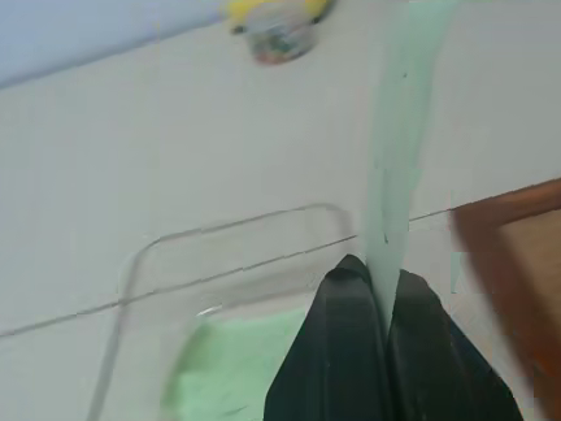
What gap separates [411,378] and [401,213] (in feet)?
0.094

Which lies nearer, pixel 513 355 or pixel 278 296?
pixel 513 355

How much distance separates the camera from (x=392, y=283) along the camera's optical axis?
76 millimetres

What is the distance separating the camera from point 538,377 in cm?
18.5

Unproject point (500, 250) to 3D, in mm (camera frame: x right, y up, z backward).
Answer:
(104, -19, -235)

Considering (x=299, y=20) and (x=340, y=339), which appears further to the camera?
(x=299, y=20)

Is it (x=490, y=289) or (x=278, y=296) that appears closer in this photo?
(x=490, y=289)

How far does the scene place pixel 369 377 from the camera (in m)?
0.063

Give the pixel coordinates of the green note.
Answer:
(411, 87)

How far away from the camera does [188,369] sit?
0.804 ft

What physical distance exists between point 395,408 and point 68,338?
27.0 cm

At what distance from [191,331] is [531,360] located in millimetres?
161

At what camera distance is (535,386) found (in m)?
0.183

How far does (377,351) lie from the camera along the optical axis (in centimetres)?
6.6

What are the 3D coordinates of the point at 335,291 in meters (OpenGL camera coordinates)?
(0.008, -0.012, -0.078)

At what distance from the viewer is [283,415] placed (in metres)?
0.063

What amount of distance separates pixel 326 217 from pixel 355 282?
0.227 metres

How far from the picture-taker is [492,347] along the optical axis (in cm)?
20.2
